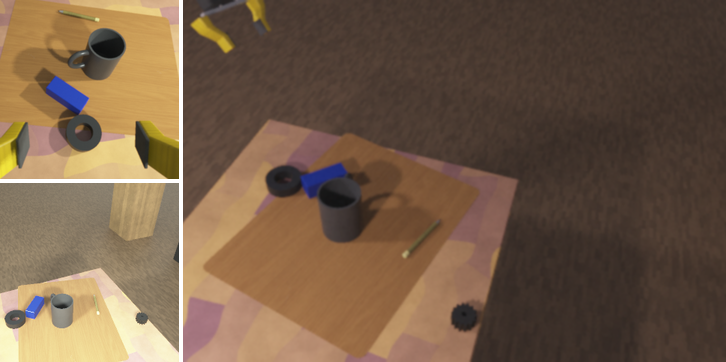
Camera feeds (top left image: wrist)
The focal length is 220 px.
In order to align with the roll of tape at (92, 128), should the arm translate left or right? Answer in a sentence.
In the photo, the roll of tape at (92, 128) is found to the right of the gripper.
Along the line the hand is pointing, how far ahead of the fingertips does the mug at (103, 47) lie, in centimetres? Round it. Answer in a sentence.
The fingertips would draw even with the mug at (103, 47) after a forward move of 33 centimetres.
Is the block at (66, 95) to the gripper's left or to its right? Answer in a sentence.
To grasp the block at (66, 95), the jaws have to slide left.
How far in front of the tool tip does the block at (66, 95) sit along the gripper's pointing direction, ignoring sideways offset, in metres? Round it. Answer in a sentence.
The forward distance from the fingertips along the gripper's pointing direction to the block at (66, 95) is 0.24 metres.
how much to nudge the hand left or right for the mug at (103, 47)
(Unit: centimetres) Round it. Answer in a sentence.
The lateral move that lines the hand up with the mug at (103, 47) is 5 centimetres right.
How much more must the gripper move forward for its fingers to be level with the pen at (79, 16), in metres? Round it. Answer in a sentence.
In the pointing direction, the distance still to close between the jaws and the pen at (79, 16) is 0.40 metres.
